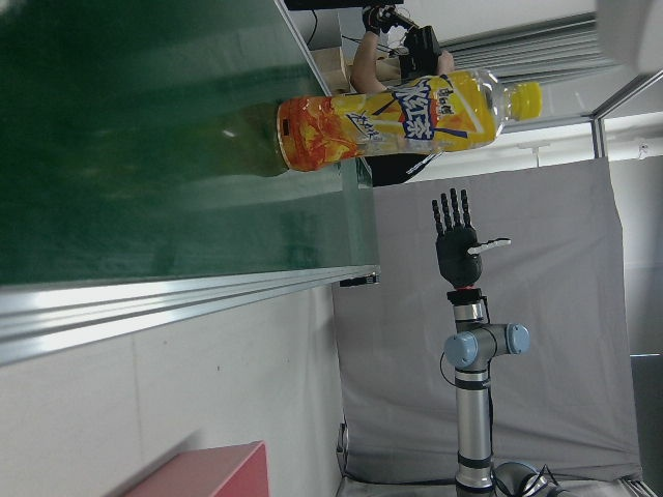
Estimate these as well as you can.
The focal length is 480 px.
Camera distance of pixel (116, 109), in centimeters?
17

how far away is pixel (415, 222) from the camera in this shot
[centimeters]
162

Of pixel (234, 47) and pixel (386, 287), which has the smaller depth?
pixel (234, 47)

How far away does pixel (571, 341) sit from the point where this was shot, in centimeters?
153

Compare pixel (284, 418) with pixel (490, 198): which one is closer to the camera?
pixel (284, 418)

